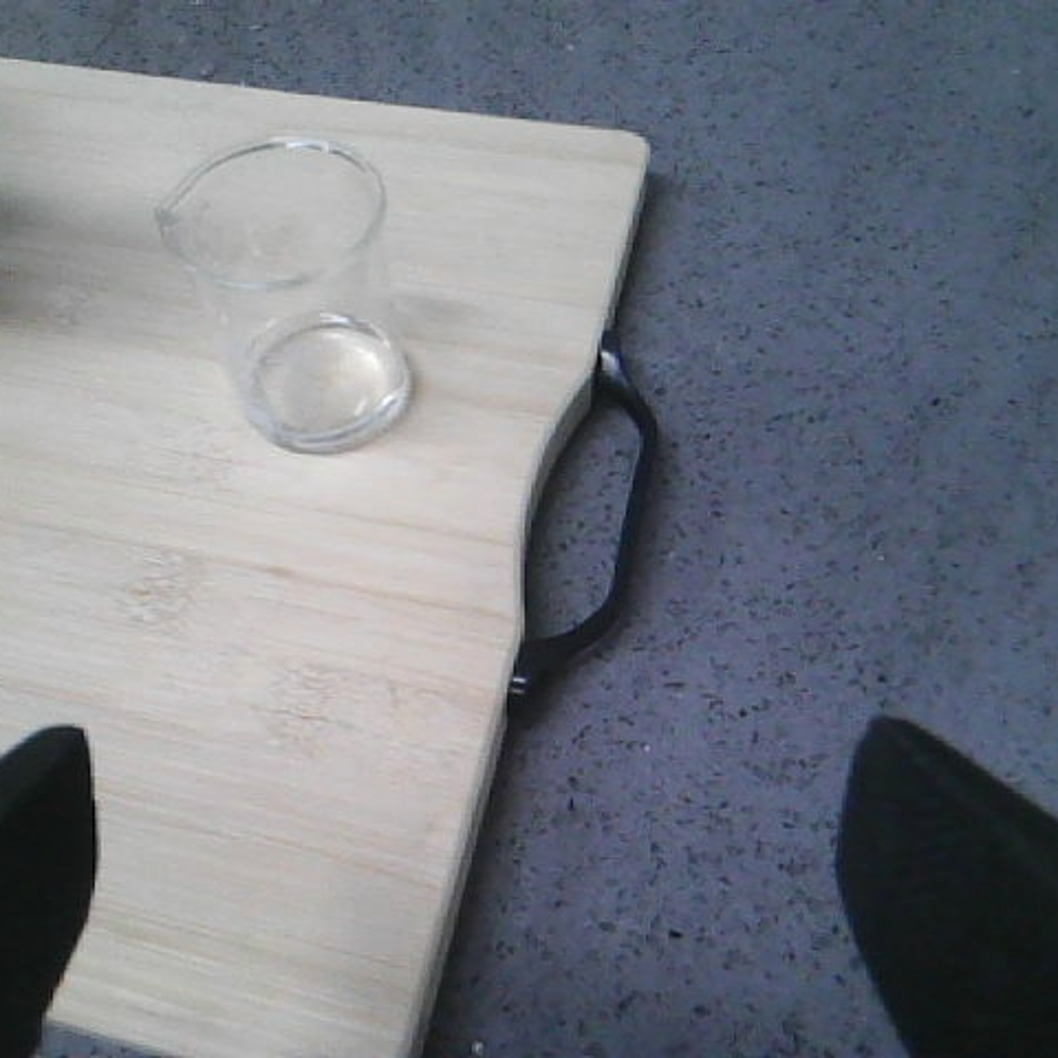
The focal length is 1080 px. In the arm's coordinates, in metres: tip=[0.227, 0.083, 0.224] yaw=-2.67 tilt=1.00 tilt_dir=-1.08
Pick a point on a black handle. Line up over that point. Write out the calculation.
Black handle: pixel (545, 655)
Where the gripper would land: (518, 1022)
Gap right in the picture ≈ 0.009 m
Gap up in the picture ≈ 0.071 m
Picture right, in the arm's axes = (cos(yaw), sin(yaw)) = (cos(-2.67), sin(-2.67)) = (-0.891, -0.454)
Picture up, in the arm's axes = (-sin(yaw), cos(yaw)) = (0.454, -0.891)
Move = gap right · picture right + gap up · picture up = 0.009 · (-0.891, -0.454) + 0.071 · (0.454, -0.891) = (0.024, -0.067) m
Target = tip + move = (0.227, 0.083) + (0.024, -0.067) = (0.251, 0.016) m
Distance to move = √(0.024² + (-0.067)²) = 0.071 m
Lined up already (within 0.02 m)? 0.071 ≥ 0.02, so no
